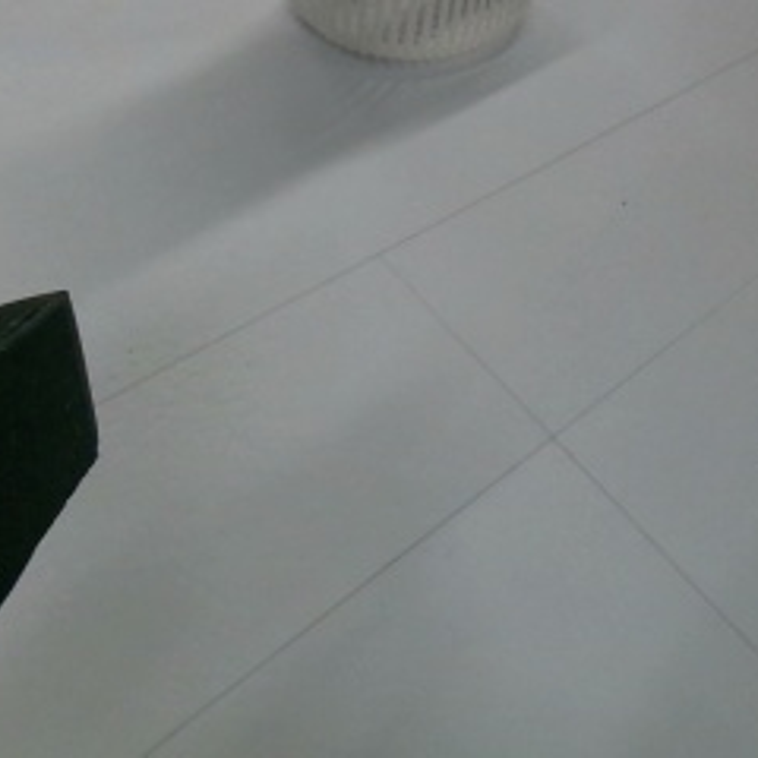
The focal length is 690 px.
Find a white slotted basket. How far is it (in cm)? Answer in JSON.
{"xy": [386, 36], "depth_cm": 30.1}
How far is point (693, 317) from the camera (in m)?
0.26
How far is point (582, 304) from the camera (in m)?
0.26
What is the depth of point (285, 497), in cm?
20.5
